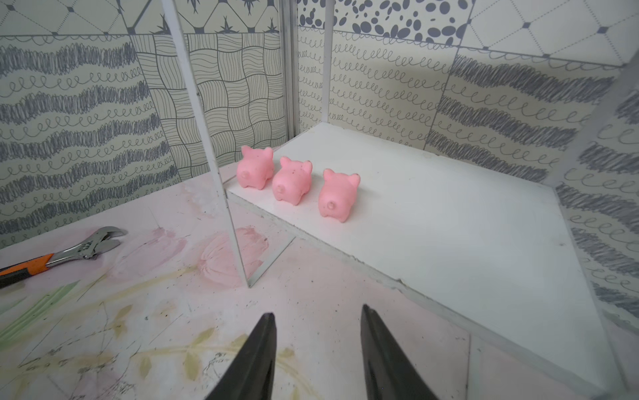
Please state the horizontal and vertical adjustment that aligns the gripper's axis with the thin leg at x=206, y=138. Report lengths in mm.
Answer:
left: 93 mm and up: 45 mm
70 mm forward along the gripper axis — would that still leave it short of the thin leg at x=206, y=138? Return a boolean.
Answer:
true
